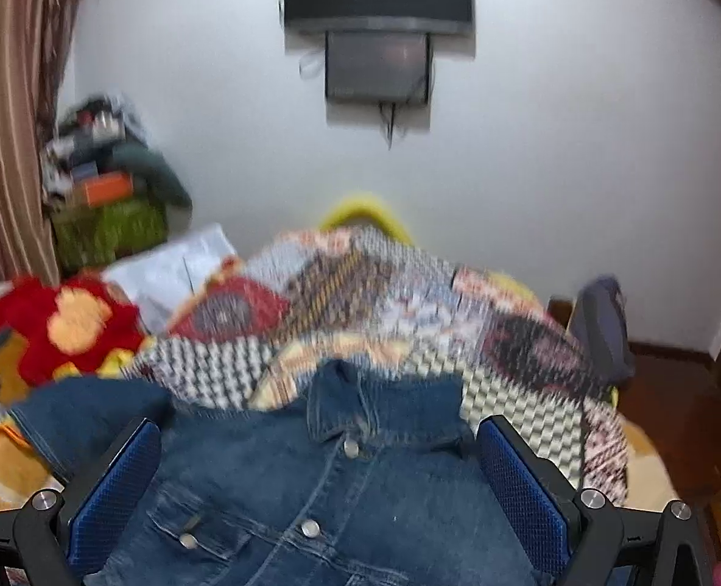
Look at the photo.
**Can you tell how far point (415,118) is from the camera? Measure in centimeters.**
138.3 cm.

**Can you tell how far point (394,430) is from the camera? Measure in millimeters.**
390 mm.

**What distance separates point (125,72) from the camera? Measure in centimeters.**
143.2 cm.

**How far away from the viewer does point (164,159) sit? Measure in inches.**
59.1 in.

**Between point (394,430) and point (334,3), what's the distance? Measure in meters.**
1.513 m.

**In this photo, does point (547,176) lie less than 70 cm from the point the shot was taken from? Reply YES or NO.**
NO.

